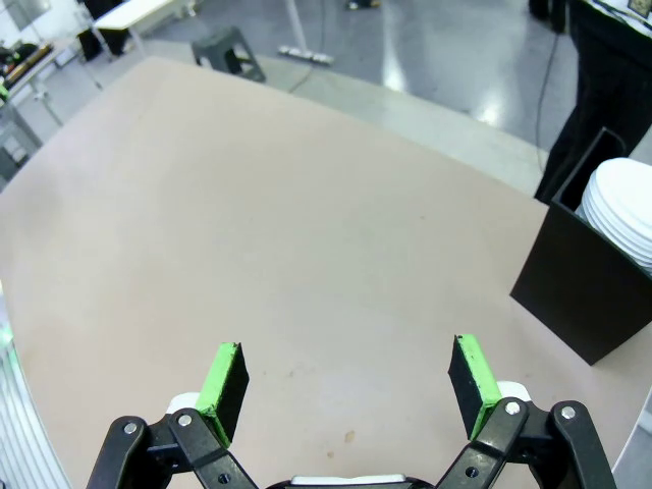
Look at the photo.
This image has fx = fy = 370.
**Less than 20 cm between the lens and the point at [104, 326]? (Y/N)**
N

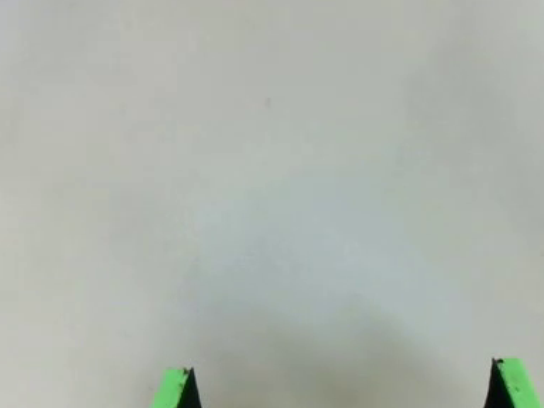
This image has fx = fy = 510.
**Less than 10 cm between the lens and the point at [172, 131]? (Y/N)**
N

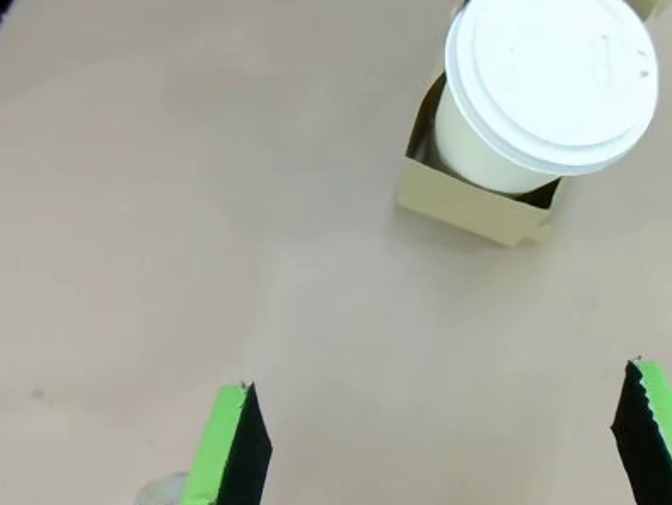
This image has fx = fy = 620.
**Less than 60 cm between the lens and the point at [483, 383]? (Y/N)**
Y

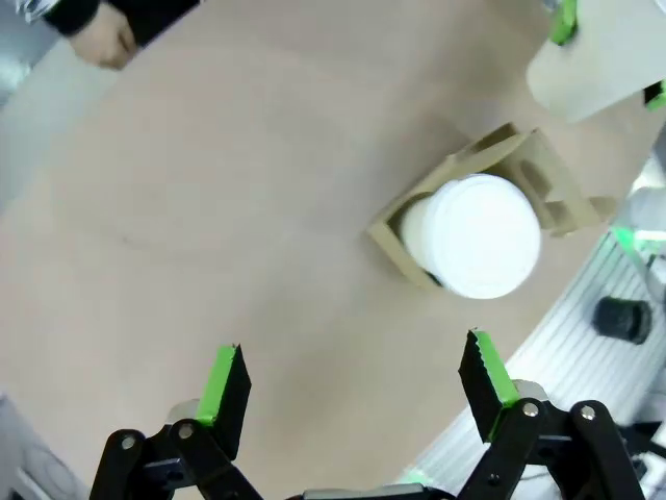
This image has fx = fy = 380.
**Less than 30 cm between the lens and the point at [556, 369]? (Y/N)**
N

